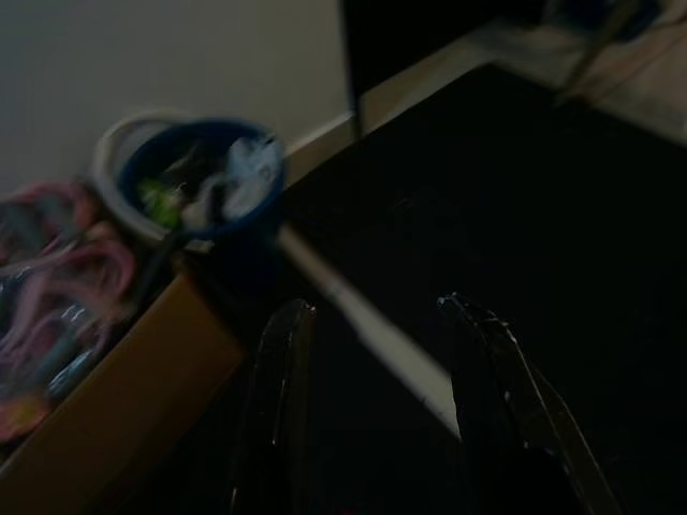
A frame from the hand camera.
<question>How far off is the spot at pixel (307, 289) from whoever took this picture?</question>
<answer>39.7 in from the camera.</answer>
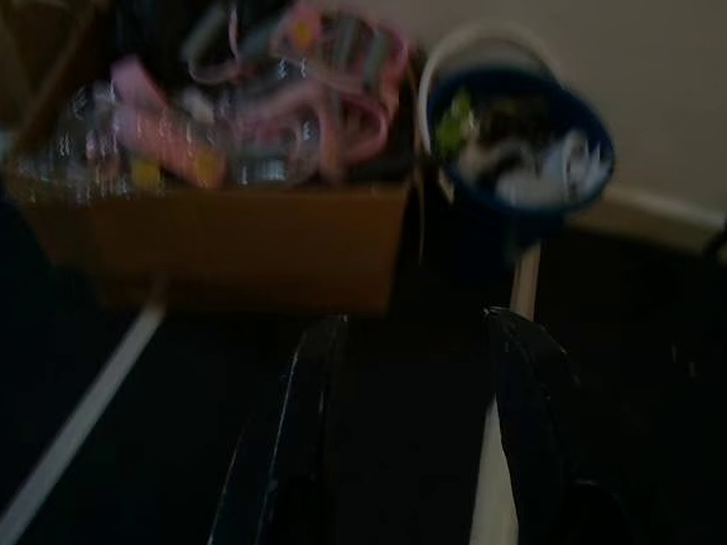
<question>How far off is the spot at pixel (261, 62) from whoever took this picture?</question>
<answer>28.6 in from the camera.</answer>
